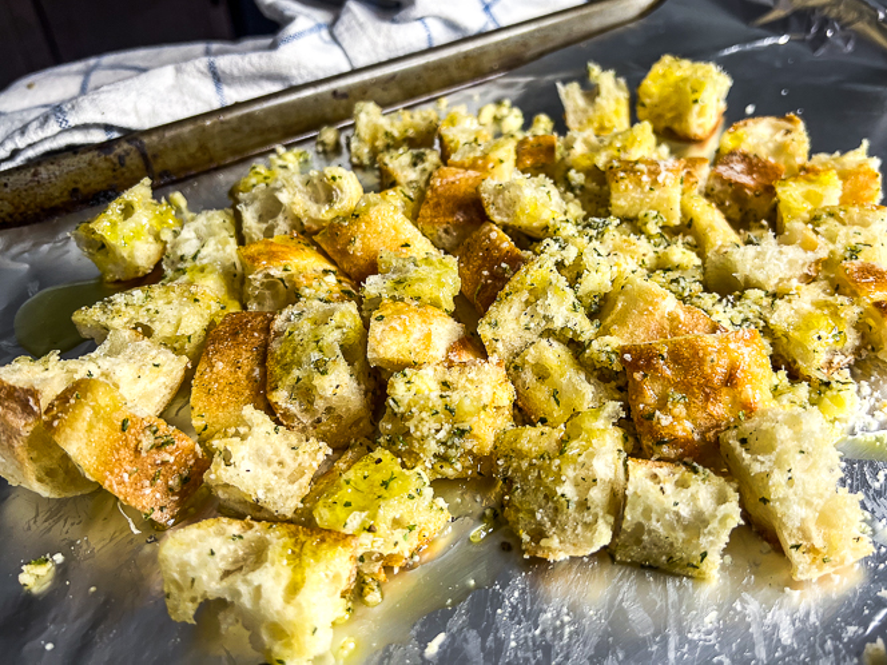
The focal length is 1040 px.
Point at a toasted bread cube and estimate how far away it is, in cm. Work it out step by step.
Pixel: (796, 489)
Endpoints: (755, 415), (842, 566)
Span in the image = √((842 − 755)² + (566 − 415)²) = 174 px
Physical span ≈ 3.5 cm
Distance = focal length × physical span / span in the image = 1040 × 3.5 / 174 = 20.9 cm
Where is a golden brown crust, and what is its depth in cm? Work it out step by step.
Pixel: (126, 449)
Endpoints: (56, 397), (190, 496)
Span in the image = √((190 − 56)² + (496 − 397)²) = 167 px
Physical span ≈ 3.4 cm
Distance = focal length × physical span / span in the image = 1040 × 3.4 / 167 = 21.2 cm
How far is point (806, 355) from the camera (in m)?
0.23
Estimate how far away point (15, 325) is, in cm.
27.5
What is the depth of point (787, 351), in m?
0.24
